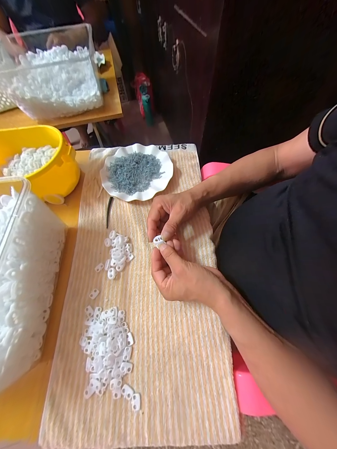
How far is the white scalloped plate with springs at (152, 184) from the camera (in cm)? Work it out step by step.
Opposite edges: (99, 172), (173, 172)
True size parallel to the image plane ≈ 19.6 cm
Apparent size = 173 − 99 = 74 px
Focal length ≈ 150 px
Depth = focal length × true size / apparent size = 150 × 19.6 / 74 = 39.7 cm
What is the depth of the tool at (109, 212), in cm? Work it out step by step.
Opposite edges: (111, 196), (106, 228)
True size parallel to the image plane ≈ 7.8 cm
Apparent size = √((111 − 106)² + (228 − 196)²) = 32 px
Depth = focal length × true size / apparent size = 150 × 7.8 / 32 = 36.6 cm
